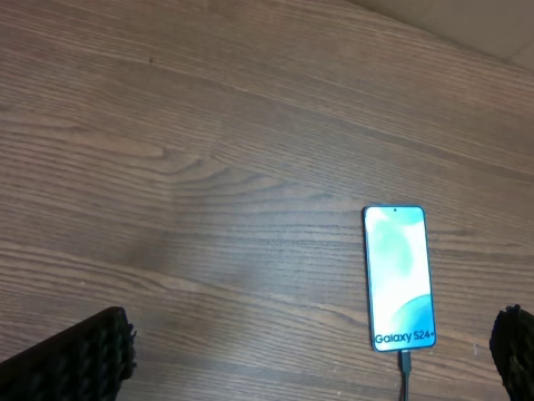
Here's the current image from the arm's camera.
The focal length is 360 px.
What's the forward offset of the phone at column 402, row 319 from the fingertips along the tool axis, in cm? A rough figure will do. roughly 23cm
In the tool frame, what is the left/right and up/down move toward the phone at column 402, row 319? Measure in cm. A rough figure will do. 11cm right; 22cm down
